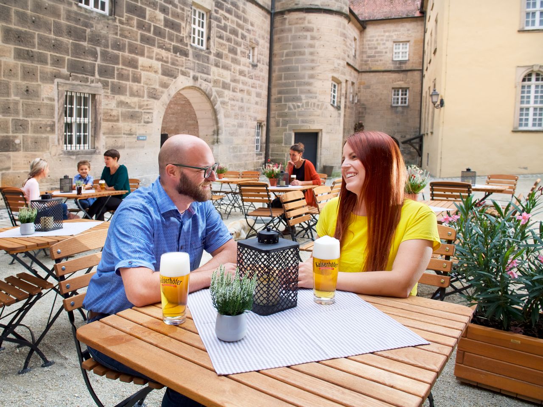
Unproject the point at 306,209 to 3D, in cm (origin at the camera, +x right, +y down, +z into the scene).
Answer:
(47, 8, 607)

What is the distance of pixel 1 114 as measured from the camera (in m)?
7.92

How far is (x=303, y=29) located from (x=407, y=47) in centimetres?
1174

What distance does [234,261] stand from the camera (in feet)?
7.48

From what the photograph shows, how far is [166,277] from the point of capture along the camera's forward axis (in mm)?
1459

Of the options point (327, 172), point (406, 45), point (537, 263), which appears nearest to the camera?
point (537, 263)

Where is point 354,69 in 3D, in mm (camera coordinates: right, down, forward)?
(4712, -7628, 25609)

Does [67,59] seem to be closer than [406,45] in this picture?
Yes

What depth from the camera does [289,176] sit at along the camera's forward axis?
752 cm

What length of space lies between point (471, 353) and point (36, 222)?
331 cm

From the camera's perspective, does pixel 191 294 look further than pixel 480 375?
No

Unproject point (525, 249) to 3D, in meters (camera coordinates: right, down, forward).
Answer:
(1.43, 0.26, 2.53)

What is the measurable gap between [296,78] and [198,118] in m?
4.92

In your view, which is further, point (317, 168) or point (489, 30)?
point (317, 168)

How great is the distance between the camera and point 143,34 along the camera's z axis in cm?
1084

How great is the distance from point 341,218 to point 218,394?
126cm

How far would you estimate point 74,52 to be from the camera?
9.14m

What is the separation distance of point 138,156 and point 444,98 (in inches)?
444

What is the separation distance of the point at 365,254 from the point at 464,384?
4.30 feet

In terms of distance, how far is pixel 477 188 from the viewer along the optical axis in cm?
700

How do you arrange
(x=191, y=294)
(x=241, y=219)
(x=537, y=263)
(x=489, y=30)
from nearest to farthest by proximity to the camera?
(x=191, y=294), (x=537, y=263), (x=241, y=219), (x=489, y=30)

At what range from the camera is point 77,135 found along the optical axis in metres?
9.57

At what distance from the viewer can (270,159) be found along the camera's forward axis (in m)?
17.8
